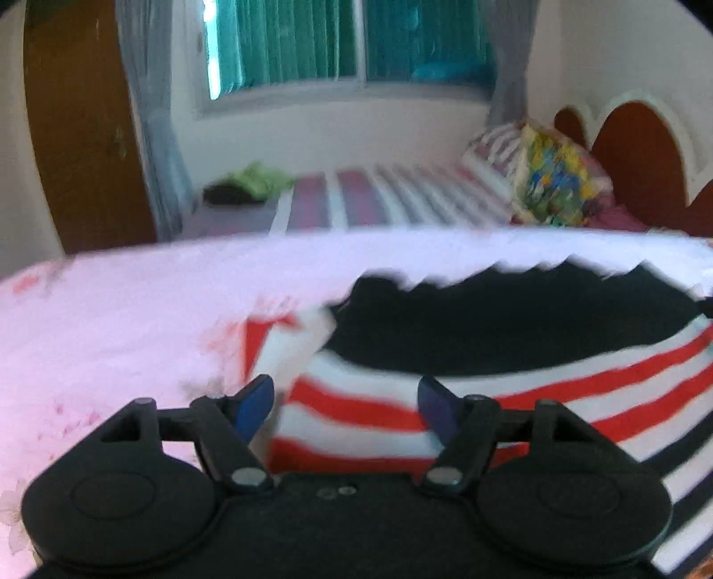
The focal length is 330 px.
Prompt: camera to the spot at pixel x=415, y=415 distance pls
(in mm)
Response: about 174 mm

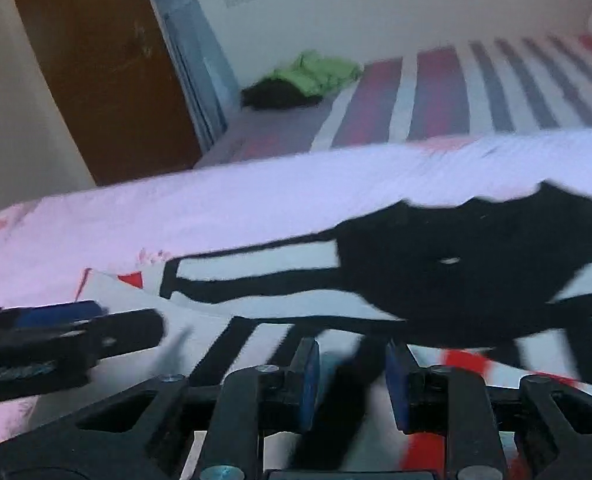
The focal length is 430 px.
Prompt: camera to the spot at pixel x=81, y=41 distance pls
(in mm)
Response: about 1870 mm

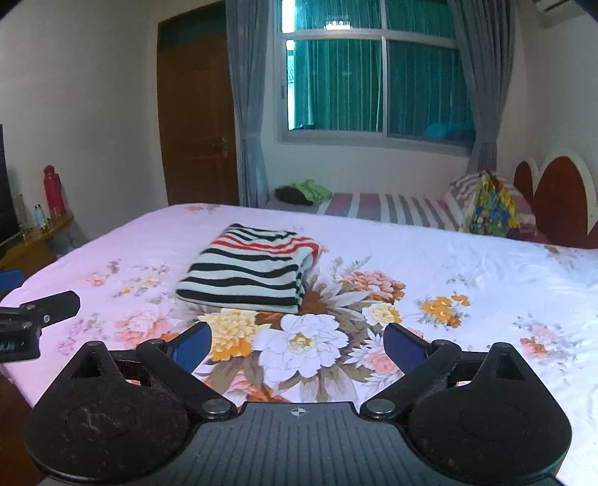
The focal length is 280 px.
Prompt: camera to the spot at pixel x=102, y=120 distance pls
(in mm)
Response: about 1688 mm

